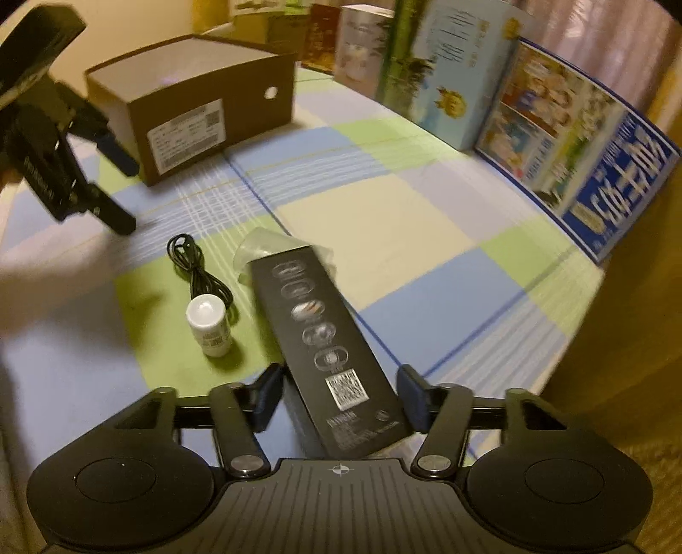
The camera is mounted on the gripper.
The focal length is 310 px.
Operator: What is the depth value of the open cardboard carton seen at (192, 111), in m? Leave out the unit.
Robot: 0.292
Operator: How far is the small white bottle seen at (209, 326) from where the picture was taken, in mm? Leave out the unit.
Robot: 176
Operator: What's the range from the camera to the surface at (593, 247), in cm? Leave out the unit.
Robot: 34.7
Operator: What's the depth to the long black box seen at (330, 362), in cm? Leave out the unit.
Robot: 12.6
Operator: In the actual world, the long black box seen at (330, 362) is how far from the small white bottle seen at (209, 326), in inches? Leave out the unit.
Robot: 3.5
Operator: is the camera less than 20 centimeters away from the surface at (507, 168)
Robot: nope
